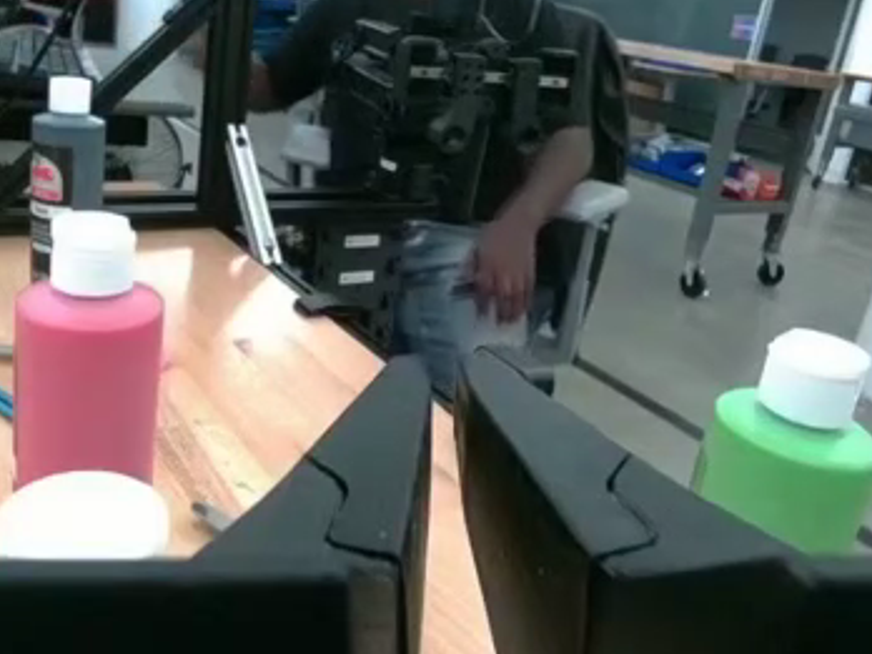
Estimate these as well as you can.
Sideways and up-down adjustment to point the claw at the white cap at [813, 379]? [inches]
For a straight-on approach to the white cap at [813, 379], shift the end effector 5.0 inches right and 2.6 inches down.
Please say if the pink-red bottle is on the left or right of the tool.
The pink-red bottle is positioned to the gripper's left.
